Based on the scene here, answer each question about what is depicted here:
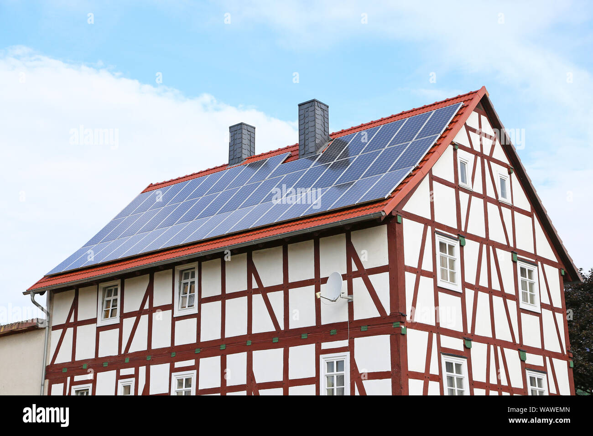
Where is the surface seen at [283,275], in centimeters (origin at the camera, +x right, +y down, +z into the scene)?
(-32, 146, 2050)

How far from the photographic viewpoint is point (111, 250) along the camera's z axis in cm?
2559

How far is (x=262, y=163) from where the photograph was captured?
86.1ft

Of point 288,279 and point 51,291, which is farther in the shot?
point 51,291

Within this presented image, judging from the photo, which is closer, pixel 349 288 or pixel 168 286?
pixel 349 288

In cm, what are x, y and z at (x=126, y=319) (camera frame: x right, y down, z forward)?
(-498, 297, 2369)

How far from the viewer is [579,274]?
83.6ft

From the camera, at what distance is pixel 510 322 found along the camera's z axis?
21.8m

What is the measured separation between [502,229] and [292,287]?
261 inches

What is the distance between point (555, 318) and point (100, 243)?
14.6 metres

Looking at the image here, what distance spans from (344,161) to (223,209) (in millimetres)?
4028

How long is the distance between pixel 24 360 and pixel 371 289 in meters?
12.8

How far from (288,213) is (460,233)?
14.8 feet

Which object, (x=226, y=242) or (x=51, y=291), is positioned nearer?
(x=226, y=242)

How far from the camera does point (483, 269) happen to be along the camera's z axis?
2158 centimetres

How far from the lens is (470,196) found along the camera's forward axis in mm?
22016

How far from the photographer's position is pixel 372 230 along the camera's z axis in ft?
63.0

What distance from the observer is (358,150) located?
22953 mm

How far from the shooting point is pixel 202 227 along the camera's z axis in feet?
76.8

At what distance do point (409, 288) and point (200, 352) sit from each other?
6.25 meters

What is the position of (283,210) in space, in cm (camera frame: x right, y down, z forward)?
(-36, -21, 2148)
